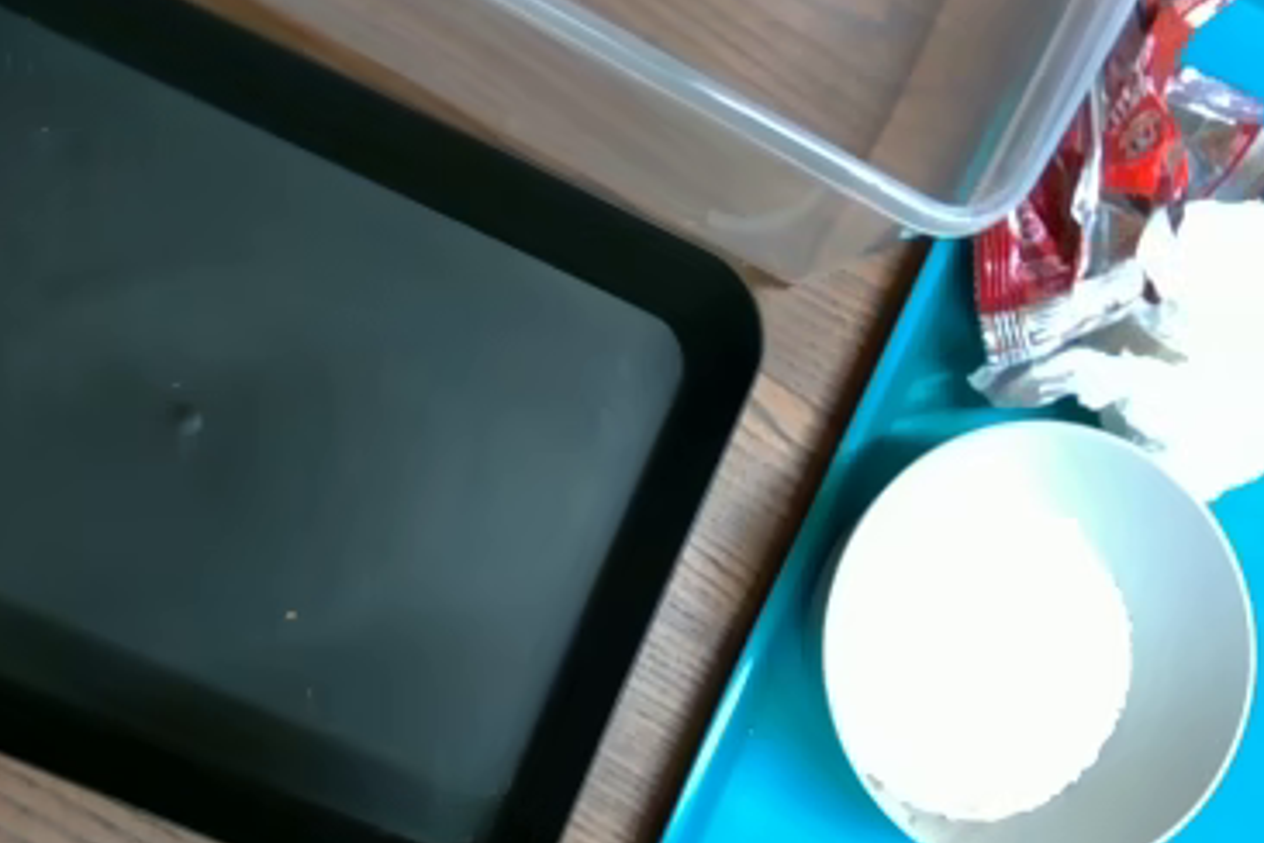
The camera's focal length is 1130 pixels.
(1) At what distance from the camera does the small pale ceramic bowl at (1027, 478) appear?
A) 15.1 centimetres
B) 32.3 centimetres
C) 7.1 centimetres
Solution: B
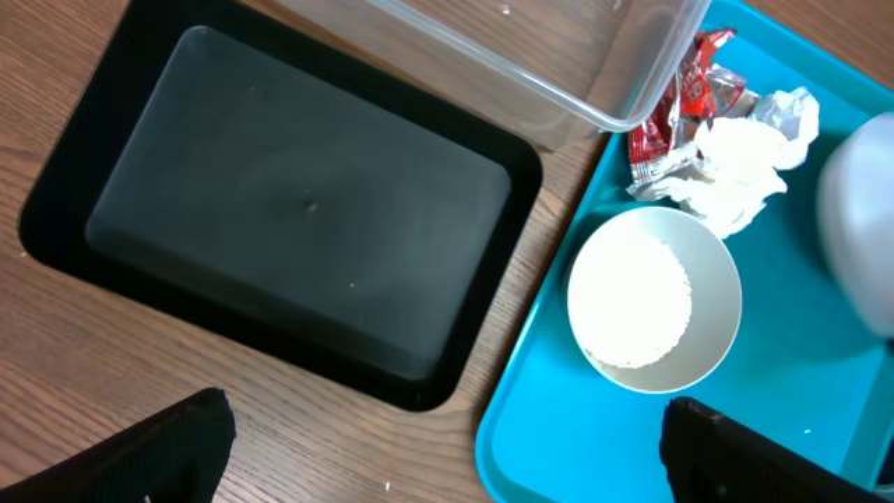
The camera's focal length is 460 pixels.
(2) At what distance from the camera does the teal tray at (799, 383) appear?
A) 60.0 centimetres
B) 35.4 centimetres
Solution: B
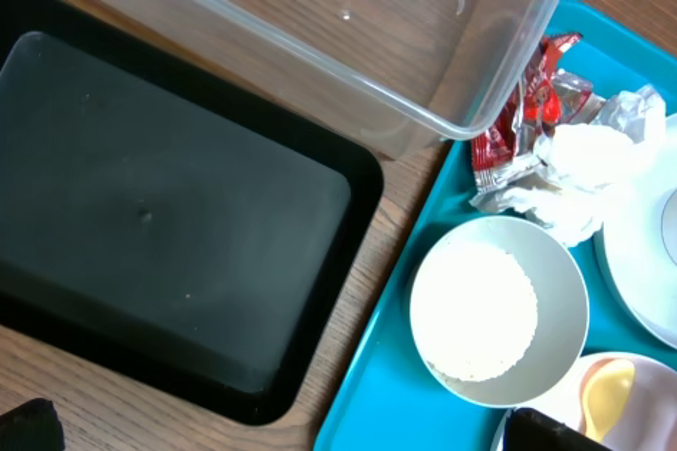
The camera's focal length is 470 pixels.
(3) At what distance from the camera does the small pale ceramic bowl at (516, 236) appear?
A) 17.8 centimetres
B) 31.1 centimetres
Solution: B
